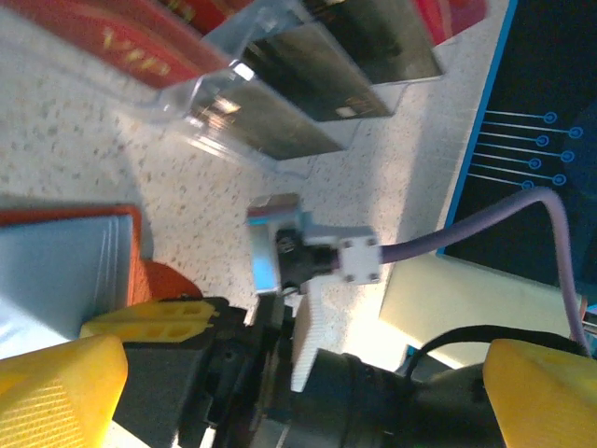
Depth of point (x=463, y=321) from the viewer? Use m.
0.427 m
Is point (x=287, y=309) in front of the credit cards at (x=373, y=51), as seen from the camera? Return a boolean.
False
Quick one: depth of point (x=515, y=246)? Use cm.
61.1 cm
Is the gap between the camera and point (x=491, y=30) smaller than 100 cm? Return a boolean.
True
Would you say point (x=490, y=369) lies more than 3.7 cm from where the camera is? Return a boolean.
True
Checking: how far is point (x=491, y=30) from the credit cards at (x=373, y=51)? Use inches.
17.8 in
